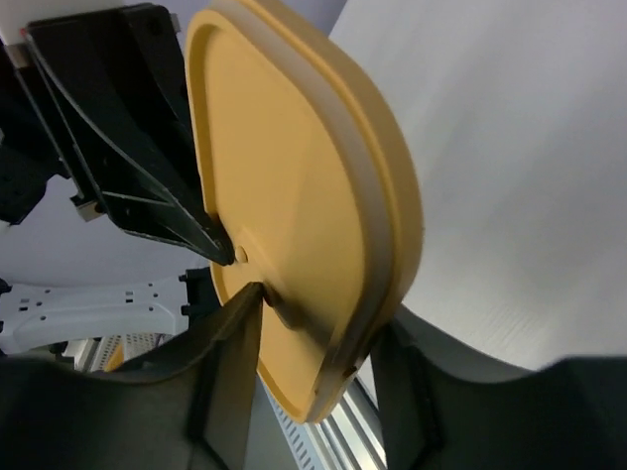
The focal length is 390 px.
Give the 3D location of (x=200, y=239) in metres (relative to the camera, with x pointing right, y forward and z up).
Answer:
(-0.053, 0.185, -0.002)

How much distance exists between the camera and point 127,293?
1.534 feet

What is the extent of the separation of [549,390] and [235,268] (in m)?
0.164

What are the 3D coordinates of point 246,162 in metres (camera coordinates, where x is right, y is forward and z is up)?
(-0.022, 0.130, 0.024)

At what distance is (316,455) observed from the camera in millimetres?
466

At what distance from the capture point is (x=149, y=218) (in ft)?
0.699

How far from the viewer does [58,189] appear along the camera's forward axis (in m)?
0.641

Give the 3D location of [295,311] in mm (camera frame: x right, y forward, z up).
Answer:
(-7, 140, -28)

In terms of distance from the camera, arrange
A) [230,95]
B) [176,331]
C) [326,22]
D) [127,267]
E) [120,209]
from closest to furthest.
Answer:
[230,95] → [120,209] → [176,331] → [326,22] → [127,267]

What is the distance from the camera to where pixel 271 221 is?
129 millimetres

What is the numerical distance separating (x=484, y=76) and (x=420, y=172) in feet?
0.390

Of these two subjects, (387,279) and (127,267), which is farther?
(127,267)

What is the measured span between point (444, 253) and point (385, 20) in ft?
1.203

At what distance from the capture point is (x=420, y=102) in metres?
0.472

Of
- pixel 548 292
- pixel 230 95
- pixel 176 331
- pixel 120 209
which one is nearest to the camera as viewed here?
pixel 230 95

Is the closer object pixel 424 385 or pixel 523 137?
pixel 424 385

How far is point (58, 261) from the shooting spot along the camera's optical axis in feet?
2.327

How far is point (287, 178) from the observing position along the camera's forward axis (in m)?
0.107

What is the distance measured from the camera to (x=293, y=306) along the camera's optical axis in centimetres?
13.9

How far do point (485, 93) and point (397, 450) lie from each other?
0.403 m

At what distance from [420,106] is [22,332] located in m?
0.518

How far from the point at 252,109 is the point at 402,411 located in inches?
3.46

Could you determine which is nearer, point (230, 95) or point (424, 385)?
point (424, 385)
